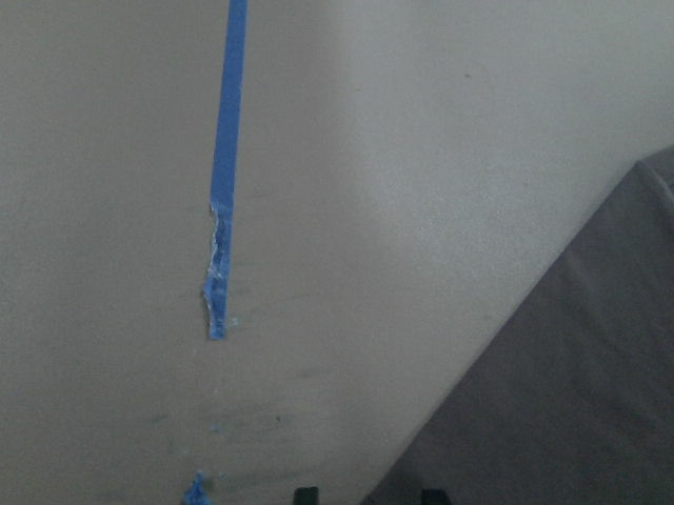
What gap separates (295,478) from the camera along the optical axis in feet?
0.524

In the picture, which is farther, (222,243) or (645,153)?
(645,153)

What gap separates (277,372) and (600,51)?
9.93 inches

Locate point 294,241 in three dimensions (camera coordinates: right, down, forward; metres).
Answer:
(-0.018, -0.006, 0.202)

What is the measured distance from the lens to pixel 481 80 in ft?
0.839

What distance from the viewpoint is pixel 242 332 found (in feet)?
0.595

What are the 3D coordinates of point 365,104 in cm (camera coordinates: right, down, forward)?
(1.4, -7.4, 24.1)

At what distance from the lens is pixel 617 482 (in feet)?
0.545

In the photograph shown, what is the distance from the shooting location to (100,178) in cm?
20.9

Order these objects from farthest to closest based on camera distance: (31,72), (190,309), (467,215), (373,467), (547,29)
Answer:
(547,29) → (31,72) → (467,215) → (190,309) → (373,467)

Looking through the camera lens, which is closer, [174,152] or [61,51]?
[174,152]

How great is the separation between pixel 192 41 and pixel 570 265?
8.39 inches

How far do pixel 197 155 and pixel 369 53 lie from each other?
109 mm

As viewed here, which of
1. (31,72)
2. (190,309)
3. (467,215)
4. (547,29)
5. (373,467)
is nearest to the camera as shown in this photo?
(373,467)

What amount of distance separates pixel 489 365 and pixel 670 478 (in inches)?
2.76

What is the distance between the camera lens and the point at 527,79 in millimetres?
259

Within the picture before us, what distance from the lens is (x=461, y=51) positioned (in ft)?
0.872

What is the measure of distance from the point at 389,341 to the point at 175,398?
0.079 m

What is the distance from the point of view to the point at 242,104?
23.5 centimetres

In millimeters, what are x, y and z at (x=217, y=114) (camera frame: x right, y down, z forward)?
(-57, -67, 231)

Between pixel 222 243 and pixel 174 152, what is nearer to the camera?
pixel 222 243

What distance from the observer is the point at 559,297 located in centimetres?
19.8

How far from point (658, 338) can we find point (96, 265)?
222mm
